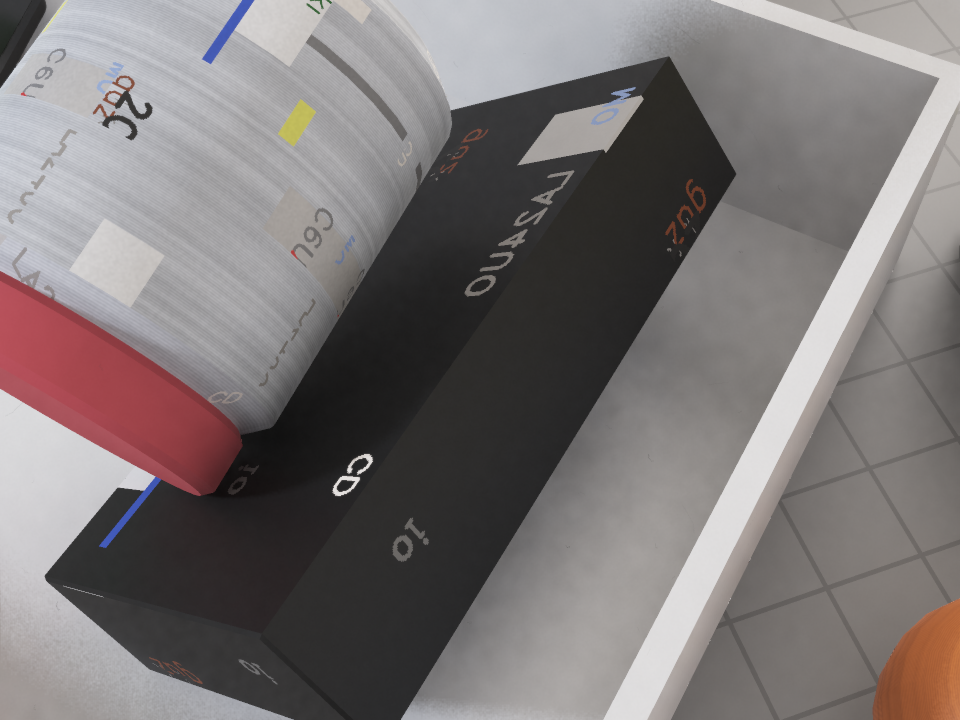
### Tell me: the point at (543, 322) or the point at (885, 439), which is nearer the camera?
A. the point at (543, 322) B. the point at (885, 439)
A. the point at (543, 322)

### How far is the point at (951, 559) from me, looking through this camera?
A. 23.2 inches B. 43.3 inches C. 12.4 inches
C. 12.4 inches

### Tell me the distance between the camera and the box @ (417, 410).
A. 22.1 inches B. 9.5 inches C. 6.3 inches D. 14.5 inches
B. 9.5 inches

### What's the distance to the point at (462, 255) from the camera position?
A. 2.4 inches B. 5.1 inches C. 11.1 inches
C. 11.1 inches

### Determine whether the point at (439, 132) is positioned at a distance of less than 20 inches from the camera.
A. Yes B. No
A. Yes

